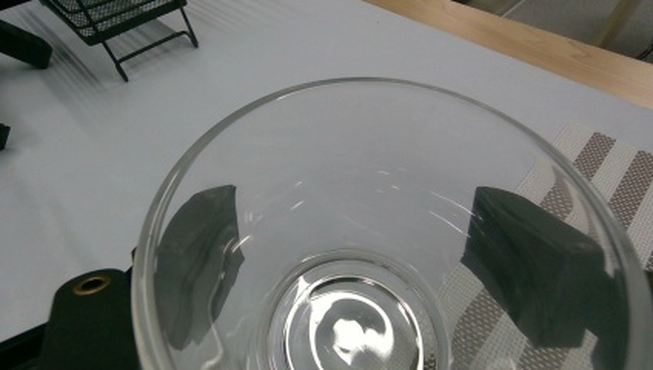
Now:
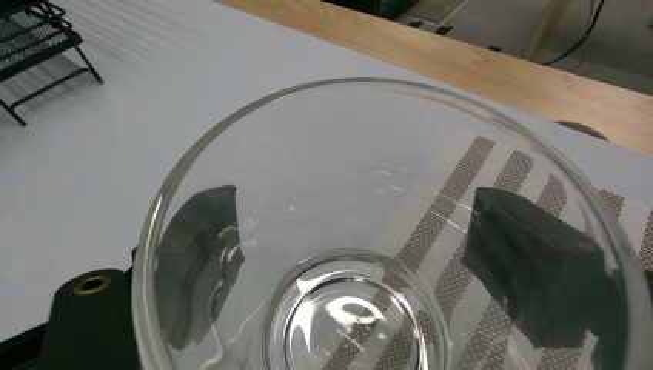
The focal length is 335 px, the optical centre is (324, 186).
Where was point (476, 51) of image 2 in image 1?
[575, 45]
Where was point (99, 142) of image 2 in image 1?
[200, 102]
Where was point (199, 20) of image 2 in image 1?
out of view
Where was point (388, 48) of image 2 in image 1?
[479, 36]
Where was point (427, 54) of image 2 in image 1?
[521, 45]
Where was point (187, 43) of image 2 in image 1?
[277, 16]
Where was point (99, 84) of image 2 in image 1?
[194, 47]
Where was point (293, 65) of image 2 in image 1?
[389, 44]
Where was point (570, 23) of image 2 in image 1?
[633, 34]
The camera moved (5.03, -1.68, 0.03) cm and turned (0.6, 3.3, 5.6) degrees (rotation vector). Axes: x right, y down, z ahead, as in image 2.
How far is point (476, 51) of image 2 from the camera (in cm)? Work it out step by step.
Same point in image 1: (575, 45)
Lens distortion: small
With the camera's turn undone = (575, 45) rotated by (-0.6, -3.3, -5.6) degrees = (531, 33)
Parallax in x = 531 − 476 = 55 px
Pixels from centre = 531 − 324 = 207 px
Depth = (focal length × move right − pixels from centre × move ahead) / parallax = (335 × 5.03 − 207 × 0.03) / 55 = (1685.05 − 6.21) / 55 = 1678.84 / 55 = 30.5 cm
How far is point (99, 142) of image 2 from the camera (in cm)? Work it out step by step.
Same point in image 1: (200, 102)
Lens distortion: small
With the camera's turn undone = (200, 102) rotated by (-0.6, -3.3, -5.6) degrees = (170, 117)
Parallax in x = 170 − 99 = 71 px
Pixels from centre = 170 − 324 = -154 px
Depth = (focal length × move right − pixels from centre × move ahead) / parallax = (335 × 5.03 − (-154) × 0.03) / 71 = (1685.05 − (-4.62)) / 71 = 1689.67 / 71 = 23.8 cm
